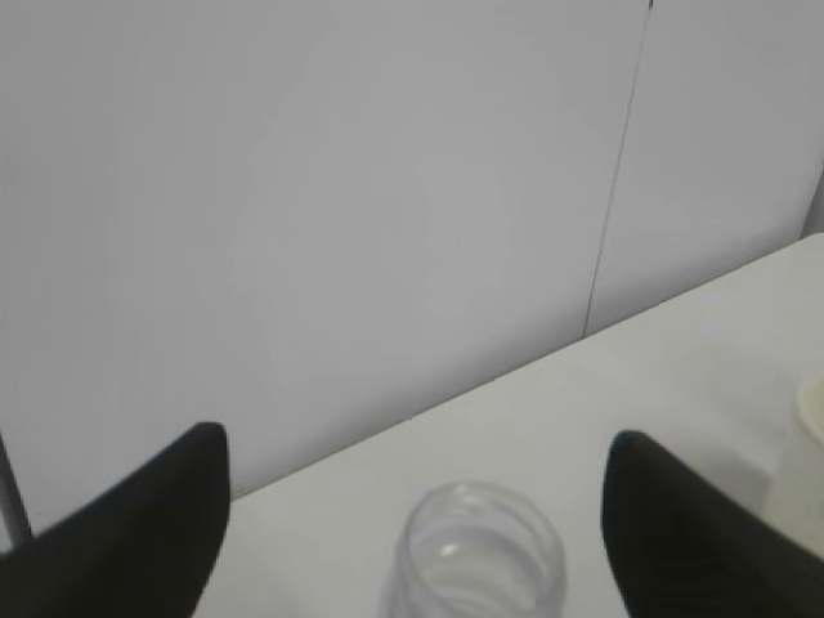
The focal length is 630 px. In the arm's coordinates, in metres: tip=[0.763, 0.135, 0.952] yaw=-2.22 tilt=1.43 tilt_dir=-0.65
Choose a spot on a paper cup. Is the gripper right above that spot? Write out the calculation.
Paper cup: pixel (793, 509)
Spot straight below the gripper: below the image
Error right in the image ≈ 0.187 m
Error up in the image ≈ 0.136 m
Image right, in the arm's axes = (cos(yaw), sin(yaw)) = (cos(-2.22), sin(-2.22)) = (-0.605, -0.797)
Image up, in the arm's axes = (-sin(yaw), cos(yaw)) = (0.797, -0.605)
Move = error right × image right + error up × image up = 0.187 × (-0.605, -0.797) + 0.136 × (0.797, -0.605) = (-0.005, -0.231) m
New position = tip + move = (0.763, 0.135) + (-0.005, -0.231) = (0.758, -0.096) m
Length of the move = √((-0.005)² + (-0.231)²) = 0.231 m
Lined up (within 0.02 m)? 0.231 ≥ 0.02, so no
